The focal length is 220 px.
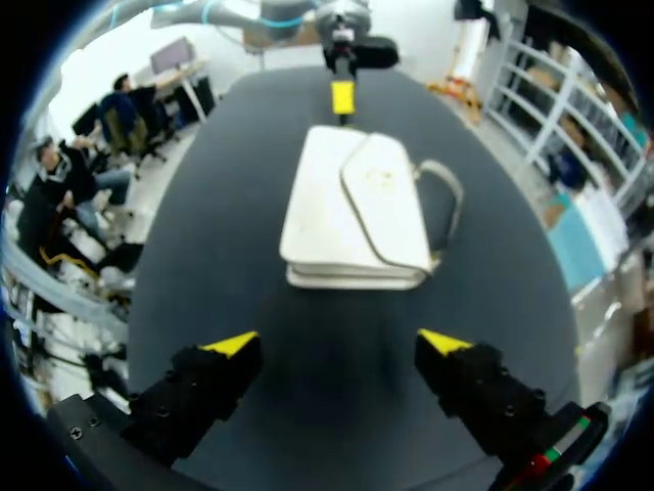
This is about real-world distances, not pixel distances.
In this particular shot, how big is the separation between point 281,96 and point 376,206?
1.610 ft

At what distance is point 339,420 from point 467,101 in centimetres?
353.2

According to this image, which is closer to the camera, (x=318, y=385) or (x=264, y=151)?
(x=318, y=385)

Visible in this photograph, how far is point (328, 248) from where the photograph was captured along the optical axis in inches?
6.94

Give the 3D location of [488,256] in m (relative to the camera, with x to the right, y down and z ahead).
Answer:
(0.205, 0.002, 0.245)

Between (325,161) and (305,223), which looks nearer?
(305,223)

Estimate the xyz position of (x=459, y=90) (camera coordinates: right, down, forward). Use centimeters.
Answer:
(170.8, -230.0, 204.4)

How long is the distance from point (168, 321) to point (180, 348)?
3.7cm

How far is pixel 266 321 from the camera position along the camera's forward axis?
20.0 cm

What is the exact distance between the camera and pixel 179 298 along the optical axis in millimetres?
204

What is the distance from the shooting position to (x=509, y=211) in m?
0.288

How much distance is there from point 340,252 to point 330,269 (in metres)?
0.016

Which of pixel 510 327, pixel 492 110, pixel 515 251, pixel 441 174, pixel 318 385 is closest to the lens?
pixel 318 385

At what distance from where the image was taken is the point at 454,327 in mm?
201

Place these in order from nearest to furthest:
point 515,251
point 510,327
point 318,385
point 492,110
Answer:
point 318,385 < point 510,327 < point 515,251 < point 492,110

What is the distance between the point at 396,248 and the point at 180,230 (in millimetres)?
281

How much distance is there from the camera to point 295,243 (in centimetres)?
17.4

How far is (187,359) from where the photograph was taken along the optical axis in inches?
2.48

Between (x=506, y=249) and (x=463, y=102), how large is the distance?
3288 mm

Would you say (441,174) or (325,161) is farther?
(441,174)

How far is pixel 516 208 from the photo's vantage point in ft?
0.967

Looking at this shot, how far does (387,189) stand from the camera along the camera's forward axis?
210mm

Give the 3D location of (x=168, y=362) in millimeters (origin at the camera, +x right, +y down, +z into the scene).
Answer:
(-189, 120, 166)
